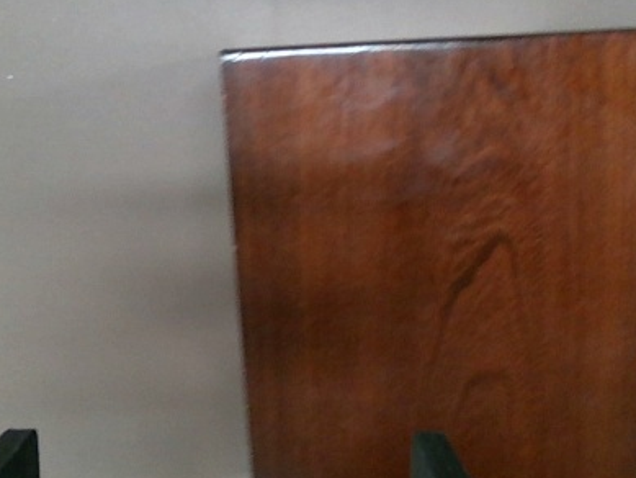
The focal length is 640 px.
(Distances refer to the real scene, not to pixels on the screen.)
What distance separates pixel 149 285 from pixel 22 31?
0.826 ft

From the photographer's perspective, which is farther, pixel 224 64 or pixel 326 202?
pixel 326 202

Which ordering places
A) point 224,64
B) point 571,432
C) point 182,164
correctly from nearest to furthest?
1. point 224,64
2. point 571,432
3. point 182,164

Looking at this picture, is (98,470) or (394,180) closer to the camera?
(394,180)

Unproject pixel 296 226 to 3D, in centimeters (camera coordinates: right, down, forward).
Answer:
(-1.3, -0.7, 36.7)

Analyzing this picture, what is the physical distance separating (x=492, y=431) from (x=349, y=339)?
11.4cm

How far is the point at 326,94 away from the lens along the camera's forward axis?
346 mm

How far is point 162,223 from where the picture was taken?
0.574m

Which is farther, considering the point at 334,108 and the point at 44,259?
the point at 44,259

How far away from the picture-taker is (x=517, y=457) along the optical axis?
1.395 feet

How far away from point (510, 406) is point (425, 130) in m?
0.186

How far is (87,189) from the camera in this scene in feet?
1.833

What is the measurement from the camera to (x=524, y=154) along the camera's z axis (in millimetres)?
366

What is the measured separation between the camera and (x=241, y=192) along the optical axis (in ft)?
1.178

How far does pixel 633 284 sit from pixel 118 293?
425mm

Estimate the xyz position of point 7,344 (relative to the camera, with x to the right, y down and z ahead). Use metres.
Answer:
(-0.301, 0.103, 0.595)

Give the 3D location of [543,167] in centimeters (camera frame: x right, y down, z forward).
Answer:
(12.8, -4.1, 36.9)

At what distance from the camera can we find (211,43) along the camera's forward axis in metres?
0.532

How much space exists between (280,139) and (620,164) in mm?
195

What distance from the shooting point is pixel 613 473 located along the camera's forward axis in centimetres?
43.5

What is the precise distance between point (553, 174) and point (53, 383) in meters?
0.495

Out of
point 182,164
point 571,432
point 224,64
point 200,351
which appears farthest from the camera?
point 200,351

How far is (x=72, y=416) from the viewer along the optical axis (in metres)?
0.622
